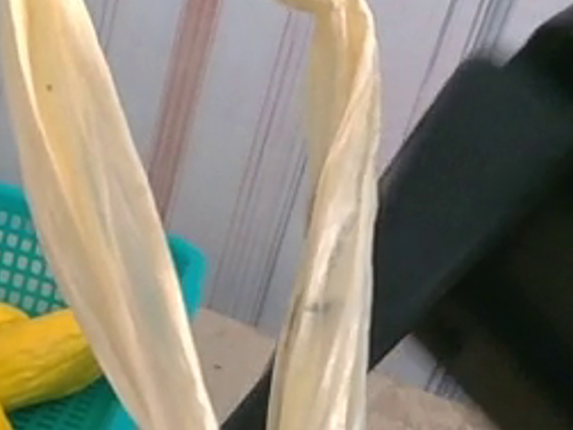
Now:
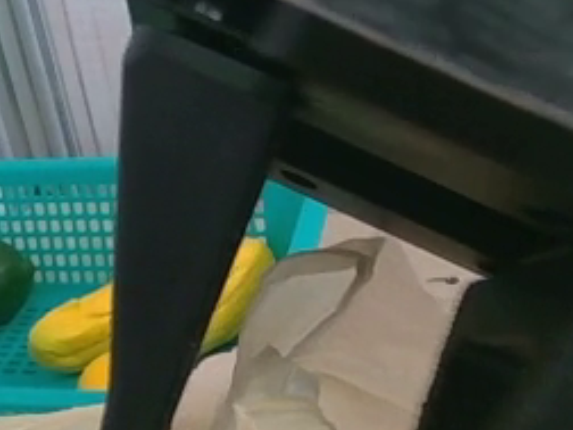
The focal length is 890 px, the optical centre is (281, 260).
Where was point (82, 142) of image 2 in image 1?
out of view
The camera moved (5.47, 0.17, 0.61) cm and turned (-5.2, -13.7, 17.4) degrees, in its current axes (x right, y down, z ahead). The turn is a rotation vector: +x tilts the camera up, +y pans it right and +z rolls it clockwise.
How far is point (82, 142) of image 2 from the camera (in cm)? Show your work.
In image 1: out of view, so can't triangulate
Estimated depth ≈ 86.8 cm
